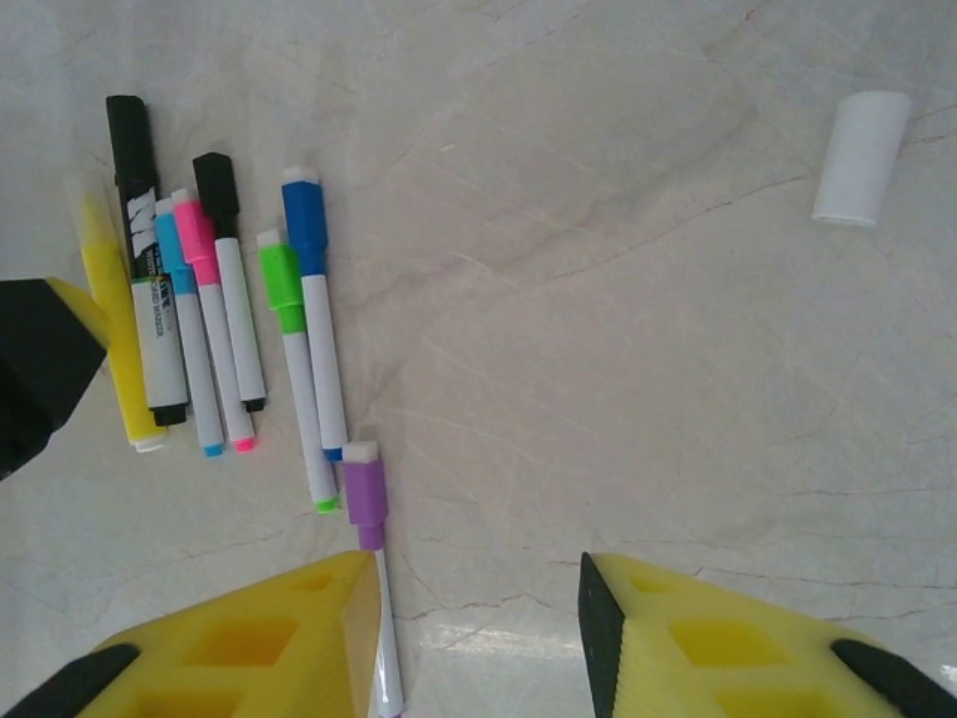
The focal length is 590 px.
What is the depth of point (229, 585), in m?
0.271
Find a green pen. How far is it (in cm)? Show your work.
Position in the image: (277, 258)
Edge pixels: (273, 229), (324, 513)
Apparent size = √((324 − 273)² + (513 − 229)²) = 289 px
True size ≈ 11.4 cm
Depth = focal length × true size / apparent size = 590 × 11.4 / 289 = 23.3 cm
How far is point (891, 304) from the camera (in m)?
0.158
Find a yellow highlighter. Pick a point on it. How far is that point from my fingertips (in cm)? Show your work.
Where the fingertips would meet: at (480, 582), depth ≈ 9.3 cm
Yellow highlighter: at (100, 250), depth ≈ 27.1 cm
Ahead = object depth − fingertip depth = 27.1 − 9.3 = 17.8 cm
Right of the fingertips ≈ -17.4 cm
Down from the fingertips ≈ -8.6 cm
Total distance = √(ahead² + right² + down²) = √(17.8² + (-17.4)² + (-8.6)²) = 26.3 cm
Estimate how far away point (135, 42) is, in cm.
26.2
